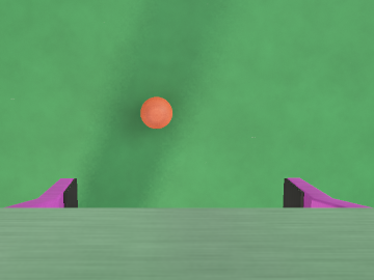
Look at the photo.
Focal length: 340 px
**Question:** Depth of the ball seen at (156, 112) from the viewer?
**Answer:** 0.361 metres

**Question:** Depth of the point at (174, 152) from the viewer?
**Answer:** 0.410 metres

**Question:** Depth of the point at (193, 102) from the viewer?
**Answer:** 0.399 metres

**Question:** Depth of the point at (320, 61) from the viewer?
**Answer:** 0.403 metres

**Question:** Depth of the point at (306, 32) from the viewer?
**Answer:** 0.394 metres

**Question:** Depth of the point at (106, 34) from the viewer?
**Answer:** 0.372 metres

